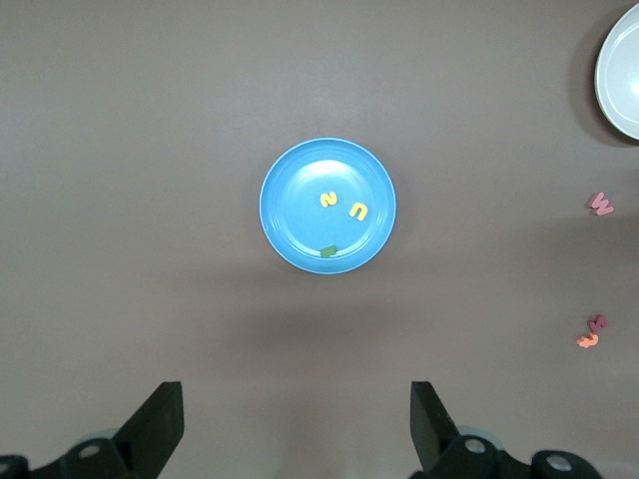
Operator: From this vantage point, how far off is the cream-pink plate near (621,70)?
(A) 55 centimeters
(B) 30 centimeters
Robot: (A) 55 centimeters
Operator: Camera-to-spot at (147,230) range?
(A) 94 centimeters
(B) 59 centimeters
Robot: (B) 59 centimeters
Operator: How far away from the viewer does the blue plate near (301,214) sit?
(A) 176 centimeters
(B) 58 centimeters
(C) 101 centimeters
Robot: (B) 58 centimeters
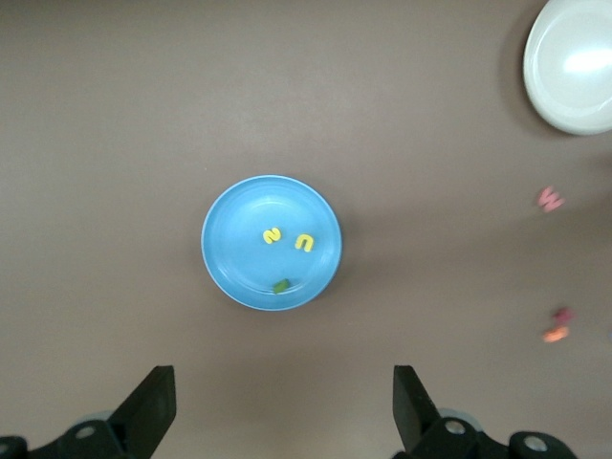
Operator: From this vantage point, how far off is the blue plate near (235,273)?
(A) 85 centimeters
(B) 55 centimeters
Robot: (B) 55 centimeters
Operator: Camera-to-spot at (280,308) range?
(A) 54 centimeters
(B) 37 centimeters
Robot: (A) 54 centimeters
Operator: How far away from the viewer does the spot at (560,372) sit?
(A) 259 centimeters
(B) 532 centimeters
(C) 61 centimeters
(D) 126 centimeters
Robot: (C) 61 centimeters
